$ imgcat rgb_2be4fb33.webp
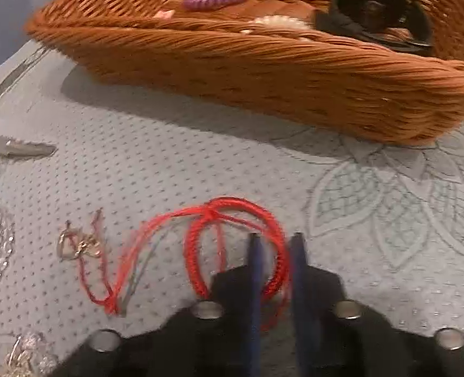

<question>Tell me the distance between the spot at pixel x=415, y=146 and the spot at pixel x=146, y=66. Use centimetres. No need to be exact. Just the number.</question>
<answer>15</answer>
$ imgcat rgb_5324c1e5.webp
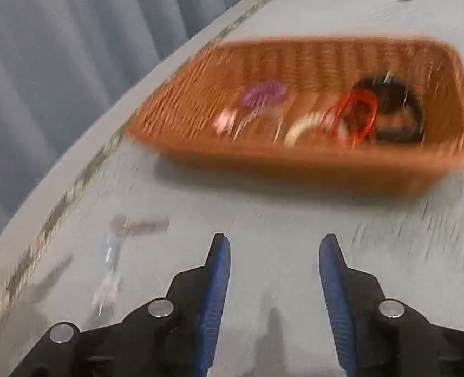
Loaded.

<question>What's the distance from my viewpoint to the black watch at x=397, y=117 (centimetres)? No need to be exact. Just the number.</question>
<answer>27</answer>
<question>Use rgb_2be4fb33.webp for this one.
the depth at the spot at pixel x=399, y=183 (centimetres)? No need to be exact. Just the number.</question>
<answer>14</answer>
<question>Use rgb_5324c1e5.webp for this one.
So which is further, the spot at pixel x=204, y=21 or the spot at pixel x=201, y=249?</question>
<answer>spot at pixel x=204, y=21</answer>
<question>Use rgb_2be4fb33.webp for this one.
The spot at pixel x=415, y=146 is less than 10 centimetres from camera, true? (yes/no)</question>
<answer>no</answer>
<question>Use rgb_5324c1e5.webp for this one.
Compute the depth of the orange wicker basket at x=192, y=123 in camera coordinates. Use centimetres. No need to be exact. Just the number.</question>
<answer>35</answer>
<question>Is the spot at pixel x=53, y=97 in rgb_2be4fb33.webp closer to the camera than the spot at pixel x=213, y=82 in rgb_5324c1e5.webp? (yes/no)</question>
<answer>yes</answer>
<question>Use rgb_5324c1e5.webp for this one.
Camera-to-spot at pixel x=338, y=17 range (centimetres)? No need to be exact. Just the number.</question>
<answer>56</answer>
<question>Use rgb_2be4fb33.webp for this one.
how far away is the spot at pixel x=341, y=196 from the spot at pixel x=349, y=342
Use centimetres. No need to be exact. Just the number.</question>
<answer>8</answer>
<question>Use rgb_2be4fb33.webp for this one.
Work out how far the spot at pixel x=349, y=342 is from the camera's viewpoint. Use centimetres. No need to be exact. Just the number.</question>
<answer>7</answer>
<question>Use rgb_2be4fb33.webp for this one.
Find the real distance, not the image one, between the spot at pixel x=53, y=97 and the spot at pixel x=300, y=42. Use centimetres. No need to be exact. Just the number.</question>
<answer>21</answer>
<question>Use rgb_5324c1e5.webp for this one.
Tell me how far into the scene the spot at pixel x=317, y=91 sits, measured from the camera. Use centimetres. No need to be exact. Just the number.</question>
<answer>35</answer>
